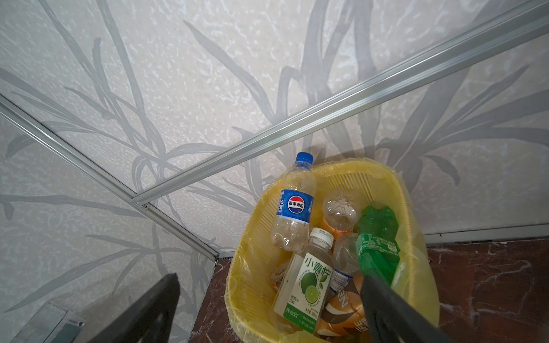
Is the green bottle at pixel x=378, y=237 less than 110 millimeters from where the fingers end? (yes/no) No
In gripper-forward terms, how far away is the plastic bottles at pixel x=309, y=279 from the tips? Approx. 139 millimeters
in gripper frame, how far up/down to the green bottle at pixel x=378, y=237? Down: 113 millimeters
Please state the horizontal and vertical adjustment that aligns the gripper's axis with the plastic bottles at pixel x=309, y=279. Right: 69 millimeters, down: 189 millimeters
